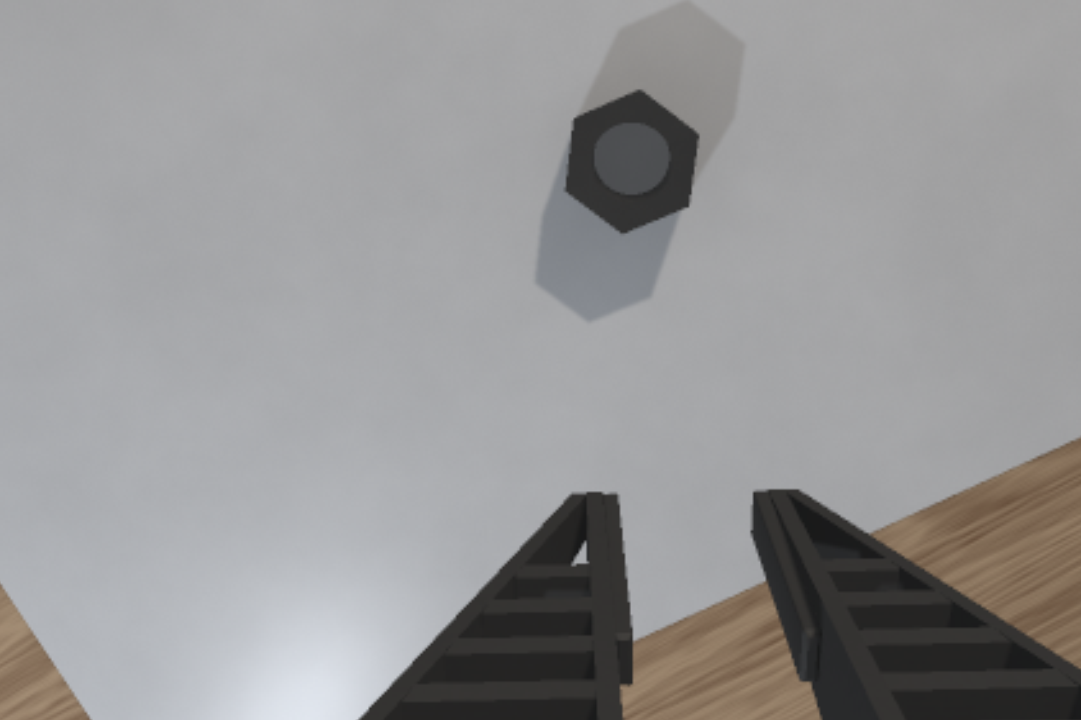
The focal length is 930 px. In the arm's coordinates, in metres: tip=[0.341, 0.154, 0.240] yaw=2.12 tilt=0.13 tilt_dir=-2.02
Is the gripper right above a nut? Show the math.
Nut: pixel (631, 203)
Spot straight below the gripper: (650, 231)
Error right in the image: about -0.007 m
Error up in the image: about 0.012 m
Image right, in the arm's axes = (cos(yaw), sin(yaw)) = (cos(2.12), sin(2.12)) = (-0.522, 0.853)
Image up, in the arm's axes = (-sin(yaw), cos(yaw)) = (-0.853, -0.522)
Move = error right * image right + error up * image up = -0.007 * (-0.522, 0.853) + 0.012 * (-0.853, -0.522) = (-0.007, -0.012) m
Target = tip + move = (0.341, 0.154) + (-0.007, -0.012) = (0.334, 0.142) m
Distance to move = sqrt((-0.007)^2 + (-0.012)^2) = 0.014 m
Lined up (within 0.02 m)? 0.014 < 0.02, so yes
